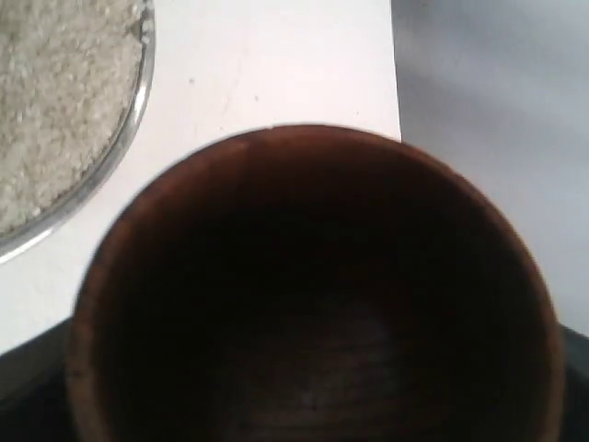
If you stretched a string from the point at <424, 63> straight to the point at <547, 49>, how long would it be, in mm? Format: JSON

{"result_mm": 159}

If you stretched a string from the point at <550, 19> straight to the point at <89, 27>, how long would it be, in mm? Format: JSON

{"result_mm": 542}

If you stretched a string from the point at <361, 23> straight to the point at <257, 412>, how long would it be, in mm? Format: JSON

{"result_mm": 397}

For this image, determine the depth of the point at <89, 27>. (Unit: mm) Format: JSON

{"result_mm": 210}

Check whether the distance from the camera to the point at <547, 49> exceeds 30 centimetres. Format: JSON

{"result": true}

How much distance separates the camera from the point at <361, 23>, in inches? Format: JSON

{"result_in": 17.1}

